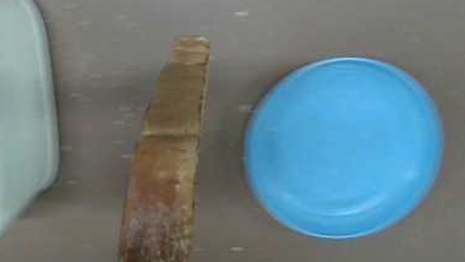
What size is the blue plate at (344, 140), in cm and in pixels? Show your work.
Real span ≈ 20.2 cm
Opposite edges: (245, 147), (442, 147)
Span in pixels = 442 - 245 = 197 px
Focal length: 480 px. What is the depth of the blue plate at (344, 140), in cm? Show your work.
Distance from the camera = focal length · real span / span in pixels = 480 · 20.2 / 197 = 49.2 cm
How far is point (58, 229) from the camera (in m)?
0.556
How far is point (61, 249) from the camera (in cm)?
56.2
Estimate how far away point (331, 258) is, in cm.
54.9
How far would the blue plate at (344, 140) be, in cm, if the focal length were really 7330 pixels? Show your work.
Distance from the camera = focal length · real span / span in pixels = 7330 · 20.2 / 197 = 751.6 cm
